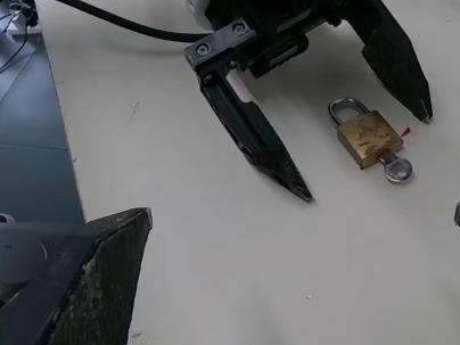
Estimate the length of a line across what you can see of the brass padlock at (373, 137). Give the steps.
Physical size: about 2.4 cm
Edge pixels: (351, 156), (390, 125)
Apparent size = sqrt((390 - 351)^2 + (156 - 125)^2) = 50 px
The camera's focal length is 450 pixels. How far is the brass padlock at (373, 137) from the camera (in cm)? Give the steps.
Depth = focal length * physical size / apparent size = 450 * 2.4 / 50 = 21.6 cm
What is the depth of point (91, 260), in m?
0.07
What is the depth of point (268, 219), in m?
0.21
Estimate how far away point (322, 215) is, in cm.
20.9
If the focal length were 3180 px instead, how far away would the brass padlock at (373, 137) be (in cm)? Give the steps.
Depth = focal length * physical size / apparent size = 3180 * 2.4 / 50 = 152.6 cm
